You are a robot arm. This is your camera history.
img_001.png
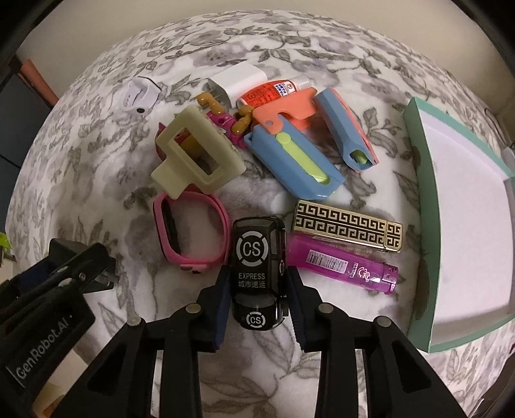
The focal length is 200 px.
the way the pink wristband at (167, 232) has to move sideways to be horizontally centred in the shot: right.
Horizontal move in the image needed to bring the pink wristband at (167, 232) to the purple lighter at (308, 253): right.
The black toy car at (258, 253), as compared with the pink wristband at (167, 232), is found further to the right in the image.
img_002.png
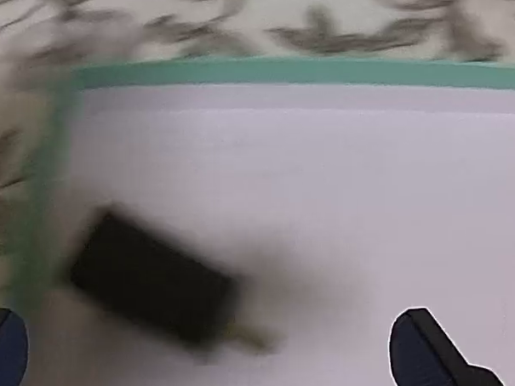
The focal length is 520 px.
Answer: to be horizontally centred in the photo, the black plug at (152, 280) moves right.
